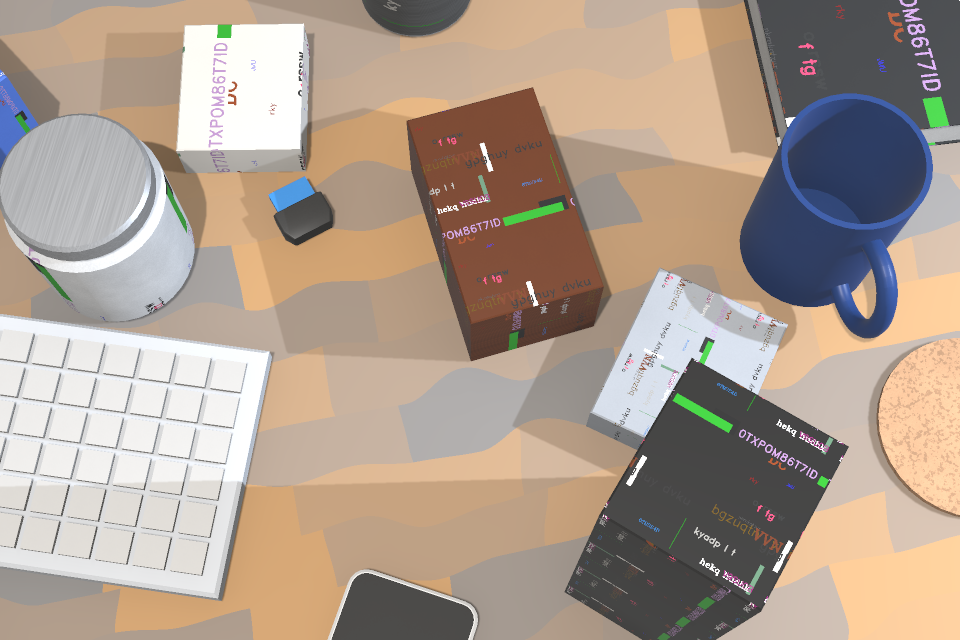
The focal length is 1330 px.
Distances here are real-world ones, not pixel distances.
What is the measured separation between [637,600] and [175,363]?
0.900ft

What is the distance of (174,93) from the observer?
0.764m

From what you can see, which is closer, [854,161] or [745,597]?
[745,597]

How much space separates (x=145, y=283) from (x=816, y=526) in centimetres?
36.6

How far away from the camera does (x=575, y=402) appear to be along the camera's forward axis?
0.704 m

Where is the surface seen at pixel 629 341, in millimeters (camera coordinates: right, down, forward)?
(77, 11, 685)

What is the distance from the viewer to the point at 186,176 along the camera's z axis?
29.40 inches

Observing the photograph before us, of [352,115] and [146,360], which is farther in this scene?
[352,115]

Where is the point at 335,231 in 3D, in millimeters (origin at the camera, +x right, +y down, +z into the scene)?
(-80, -49, 736)

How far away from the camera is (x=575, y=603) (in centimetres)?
66.9

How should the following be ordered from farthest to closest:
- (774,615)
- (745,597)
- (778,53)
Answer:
(778,53) → (774,615) → (745,597)

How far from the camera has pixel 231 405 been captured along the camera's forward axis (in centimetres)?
68.5

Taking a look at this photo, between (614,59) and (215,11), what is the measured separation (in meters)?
0.236

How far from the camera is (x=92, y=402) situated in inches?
27.09

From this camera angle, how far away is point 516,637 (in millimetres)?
663

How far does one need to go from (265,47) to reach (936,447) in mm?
422

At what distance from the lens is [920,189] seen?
2.083 ft
